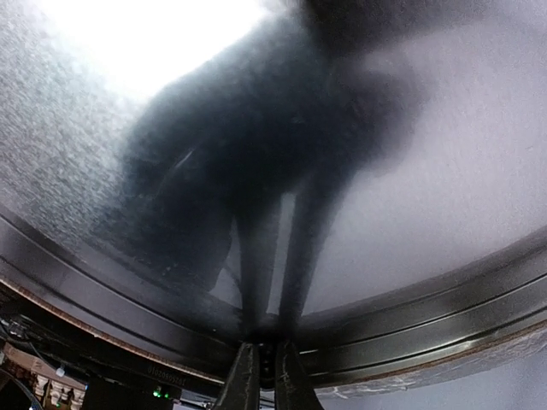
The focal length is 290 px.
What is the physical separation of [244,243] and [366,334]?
0.205 ft

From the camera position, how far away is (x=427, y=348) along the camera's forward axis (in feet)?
0.263

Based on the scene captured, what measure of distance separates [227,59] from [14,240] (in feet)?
0.257

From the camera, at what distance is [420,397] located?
220 millimetres

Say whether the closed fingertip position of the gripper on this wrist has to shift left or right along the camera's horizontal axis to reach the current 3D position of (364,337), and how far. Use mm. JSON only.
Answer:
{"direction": "right", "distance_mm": 34}

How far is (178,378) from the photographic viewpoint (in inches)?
4.72

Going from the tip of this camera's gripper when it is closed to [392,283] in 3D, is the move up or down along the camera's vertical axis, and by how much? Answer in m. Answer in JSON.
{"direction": "up", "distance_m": 0.033}

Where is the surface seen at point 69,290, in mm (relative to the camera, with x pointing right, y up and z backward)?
(-61, -26, -74)

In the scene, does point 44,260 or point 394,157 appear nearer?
point 394,157

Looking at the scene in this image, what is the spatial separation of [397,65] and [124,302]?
0.094m

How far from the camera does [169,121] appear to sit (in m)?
0.038

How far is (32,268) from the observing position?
0.221ft

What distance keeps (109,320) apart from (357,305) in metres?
0.078

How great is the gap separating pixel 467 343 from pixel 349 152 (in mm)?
85

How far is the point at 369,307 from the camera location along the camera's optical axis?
0.077m

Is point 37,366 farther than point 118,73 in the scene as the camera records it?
Yes

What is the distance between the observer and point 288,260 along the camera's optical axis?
60mm

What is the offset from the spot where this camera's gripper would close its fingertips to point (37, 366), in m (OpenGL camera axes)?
(-0.321, -0.174, -0.187)

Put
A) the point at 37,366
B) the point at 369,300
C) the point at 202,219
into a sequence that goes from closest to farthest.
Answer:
the point at 202,219 → the point at 369,300 → the point at 37,366

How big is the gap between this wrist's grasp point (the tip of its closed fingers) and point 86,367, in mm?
119

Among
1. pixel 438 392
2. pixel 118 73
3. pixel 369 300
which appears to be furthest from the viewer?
pixel 438 392

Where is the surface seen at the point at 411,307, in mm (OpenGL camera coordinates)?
(44, -30, -76)

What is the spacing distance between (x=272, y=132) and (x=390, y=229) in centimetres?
3.0

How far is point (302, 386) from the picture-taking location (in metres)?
0.066

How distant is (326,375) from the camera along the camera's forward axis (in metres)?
0.094

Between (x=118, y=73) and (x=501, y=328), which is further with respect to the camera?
(x=501, y=328)

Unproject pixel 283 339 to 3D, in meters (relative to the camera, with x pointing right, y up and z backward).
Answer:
(0.006, -0.047, -0.095)
